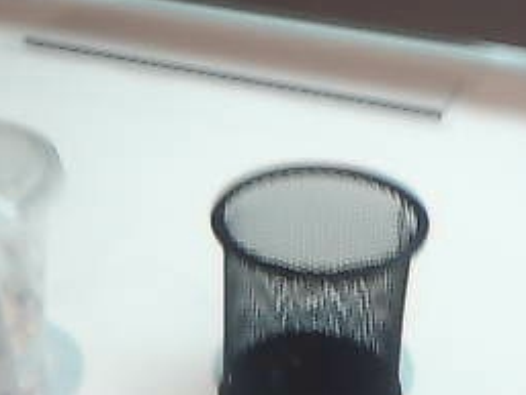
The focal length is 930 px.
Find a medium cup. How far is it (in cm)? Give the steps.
Location: (320, 240)
Opposite edges: (226, 310), (402, 310)
Apparent span = 402 - 226 = 176 px
Physical span ≈ 7.2 cm
Distance = focal length * physical span / apparent span = 930 * 7.2 / 176 = 38.0 cm
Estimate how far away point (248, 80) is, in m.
0.76
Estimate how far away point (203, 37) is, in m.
0.84
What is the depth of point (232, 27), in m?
0.87
